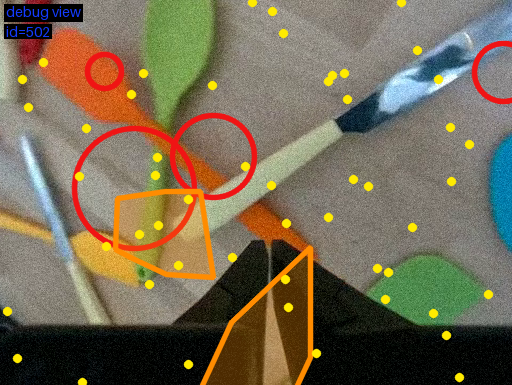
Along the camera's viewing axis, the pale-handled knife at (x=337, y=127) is 17 cm out.
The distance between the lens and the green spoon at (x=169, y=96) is 20 cm.
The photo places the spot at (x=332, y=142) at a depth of 19 cm.
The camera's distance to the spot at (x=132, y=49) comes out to 21 cm.
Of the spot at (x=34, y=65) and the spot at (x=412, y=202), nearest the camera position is the spot at (x=412, y=202).
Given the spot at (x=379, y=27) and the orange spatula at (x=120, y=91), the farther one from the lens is the orange spatula at (x=120, y=91).
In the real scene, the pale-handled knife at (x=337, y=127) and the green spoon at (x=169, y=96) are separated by 10 cm, point to point.
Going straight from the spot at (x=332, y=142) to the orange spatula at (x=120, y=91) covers 12 cm.
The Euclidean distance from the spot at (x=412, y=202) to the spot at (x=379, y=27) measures 9 cm.
